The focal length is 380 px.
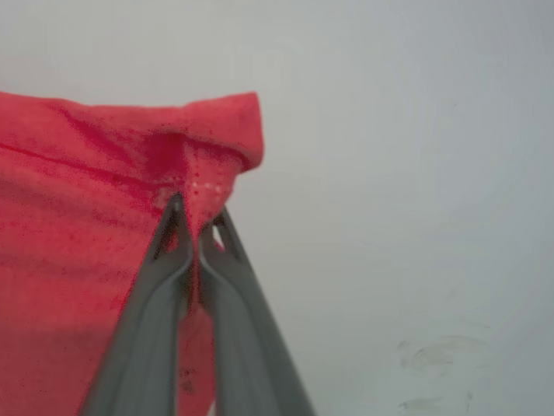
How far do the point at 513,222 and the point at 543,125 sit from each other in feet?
0.338

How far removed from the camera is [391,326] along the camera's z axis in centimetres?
50.5

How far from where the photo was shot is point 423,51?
35.9cm

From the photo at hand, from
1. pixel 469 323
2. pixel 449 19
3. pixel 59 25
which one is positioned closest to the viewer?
pixel 59 25

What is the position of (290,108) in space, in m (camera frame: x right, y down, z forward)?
(0.012, -0.095, 0.367)

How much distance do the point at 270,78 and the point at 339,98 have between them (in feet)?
0.220

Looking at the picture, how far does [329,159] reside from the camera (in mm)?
395

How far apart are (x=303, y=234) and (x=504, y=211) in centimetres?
20.2

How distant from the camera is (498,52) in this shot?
0.371m

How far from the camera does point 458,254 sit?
463 mm

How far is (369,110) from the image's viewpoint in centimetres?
37.6

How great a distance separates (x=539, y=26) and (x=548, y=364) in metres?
0.409

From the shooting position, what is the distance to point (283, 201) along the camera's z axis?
0.412 m

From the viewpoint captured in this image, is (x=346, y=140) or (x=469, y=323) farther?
(x=469, y=323)

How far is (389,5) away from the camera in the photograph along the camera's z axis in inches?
13.83

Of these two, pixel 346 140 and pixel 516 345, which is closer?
pixel 346 140

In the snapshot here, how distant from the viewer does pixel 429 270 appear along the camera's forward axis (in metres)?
0.470

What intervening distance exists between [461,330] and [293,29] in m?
0.404

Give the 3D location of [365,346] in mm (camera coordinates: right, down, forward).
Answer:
(106, 171, 519)

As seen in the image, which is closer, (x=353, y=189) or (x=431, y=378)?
(x=353, y=189)

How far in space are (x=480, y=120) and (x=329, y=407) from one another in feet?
1.362

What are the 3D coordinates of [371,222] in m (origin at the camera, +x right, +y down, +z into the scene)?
(0.097, 0.014, 0.434)

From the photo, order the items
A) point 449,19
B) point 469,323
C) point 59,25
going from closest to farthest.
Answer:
point 59,25
point 449,19
point 469,323
